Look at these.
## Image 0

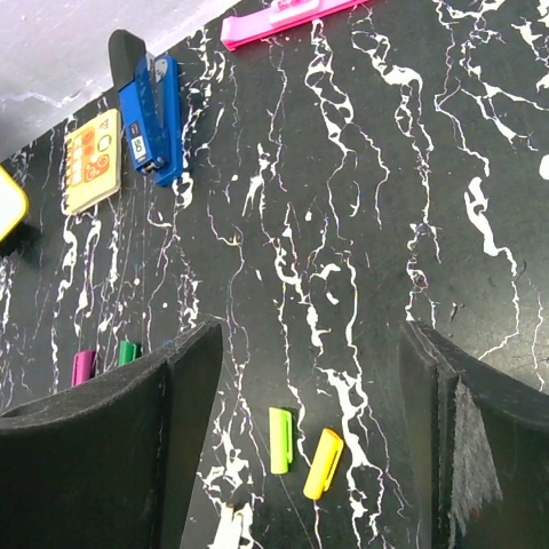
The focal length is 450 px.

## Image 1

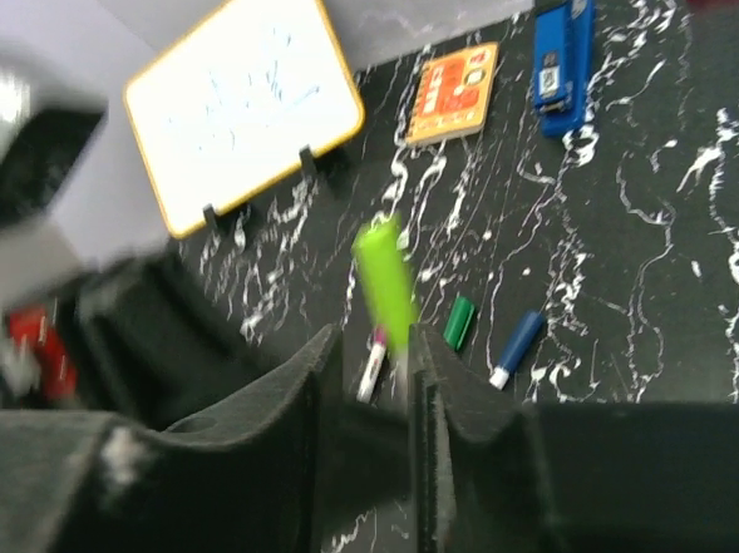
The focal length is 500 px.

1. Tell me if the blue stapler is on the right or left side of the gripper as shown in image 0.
Left.
